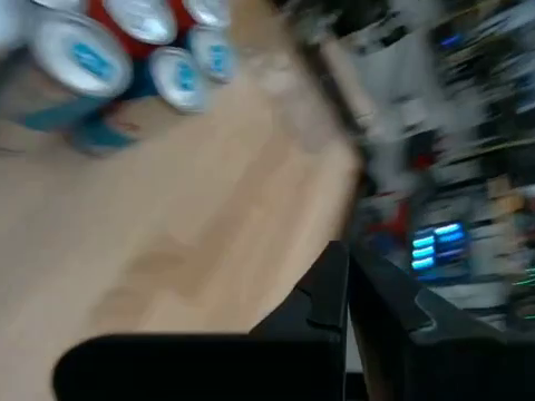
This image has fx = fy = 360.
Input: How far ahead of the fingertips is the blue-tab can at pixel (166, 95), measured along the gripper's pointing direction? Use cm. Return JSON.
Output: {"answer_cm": 18}
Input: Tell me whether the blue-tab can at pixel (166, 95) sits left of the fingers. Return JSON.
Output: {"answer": true}
